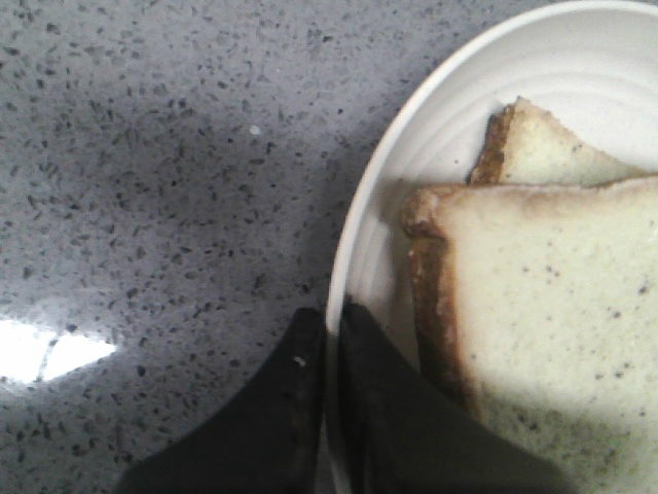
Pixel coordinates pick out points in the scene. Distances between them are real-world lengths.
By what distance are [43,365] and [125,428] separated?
0.99 inches

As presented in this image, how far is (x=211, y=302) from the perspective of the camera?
0.14 meters

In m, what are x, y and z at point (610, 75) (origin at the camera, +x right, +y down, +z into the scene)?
(0.093, -0.049, 0.168)

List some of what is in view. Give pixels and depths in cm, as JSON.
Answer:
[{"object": "bread", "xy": [555, 298], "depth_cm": 11.2}]

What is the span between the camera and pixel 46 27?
0.13 m

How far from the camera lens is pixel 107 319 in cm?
12.8

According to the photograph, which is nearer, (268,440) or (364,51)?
(268,440)

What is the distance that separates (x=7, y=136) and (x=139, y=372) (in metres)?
0.07

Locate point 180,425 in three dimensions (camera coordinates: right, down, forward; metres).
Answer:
(-0.039, 0.052, 0.131)

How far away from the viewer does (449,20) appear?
6.53 inches

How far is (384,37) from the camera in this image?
158 millimetres

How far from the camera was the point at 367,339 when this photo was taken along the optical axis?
0.333 ft

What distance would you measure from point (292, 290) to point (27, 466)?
7.6 cm

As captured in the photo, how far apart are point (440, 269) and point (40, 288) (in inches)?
3.78

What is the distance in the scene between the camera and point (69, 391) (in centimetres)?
12.4

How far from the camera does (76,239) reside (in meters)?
0.13

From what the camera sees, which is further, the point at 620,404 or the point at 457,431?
the point at 620,404

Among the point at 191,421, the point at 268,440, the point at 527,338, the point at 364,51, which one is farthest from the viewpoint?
the point at 364,51
